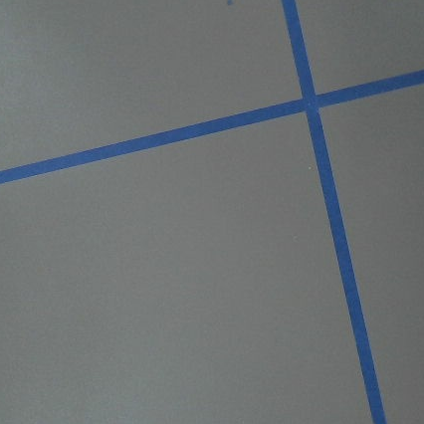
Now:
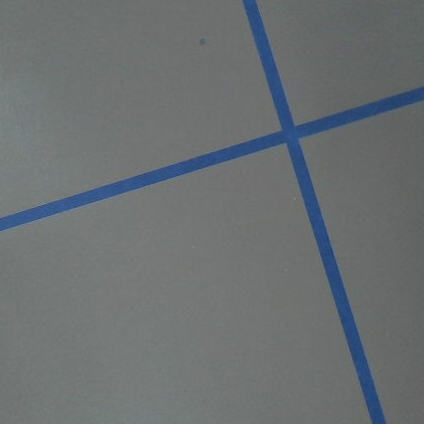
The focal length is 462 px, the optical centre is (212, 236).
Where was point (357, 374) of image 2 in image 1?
[356, 344]
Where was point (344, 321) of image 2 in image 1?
[348, 293]
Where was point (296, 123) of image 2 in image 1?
[317, 92]
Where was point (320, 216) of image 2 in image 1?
[333, 187]
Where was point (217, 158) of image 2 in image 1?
[235, 122]
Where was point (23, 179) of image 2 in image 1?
[41, 130]
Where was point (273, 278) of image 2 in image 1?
[281, 245]
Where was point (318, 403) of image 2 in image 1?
[315, 369]
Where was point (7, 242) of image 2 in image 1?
[23, 191]
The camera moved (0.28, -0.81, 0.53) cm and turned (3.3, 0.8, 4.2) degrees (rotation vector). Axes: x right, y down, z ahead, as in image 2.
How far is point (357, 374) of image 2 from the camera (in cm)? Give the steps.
Same point in image 1: (356, 344)
Lens distortion: small
Corrected for the turn = (356, 344) rotated by (-3.3, -0.8, -4.2) degrees = (360, 361)
Disparity in y = 361 - 374 = -13 px
Pixels from centre = 361 - 236 = 125 px
Depth = (focal length × move down - pixels from centre × move ahead) / disparity = (462 × (-0.81) - 125 × 0.53) / (-13) = (-374.22 - 66.25) / (-13) = -440.47 / (-13) = 33.9 cm
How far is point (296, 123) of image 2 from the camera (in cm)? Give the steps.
Same point in image 1: (317, 92)
Lens distortion: small
Corrected for the turn = (317, 92) rotated by (-3.3, -0.8, -4.2) degrees = (299, 114)
Disparity in y = 114 - 123 = -9 px, too small to triangulate
Depth by eye ≈ 35.3 cm
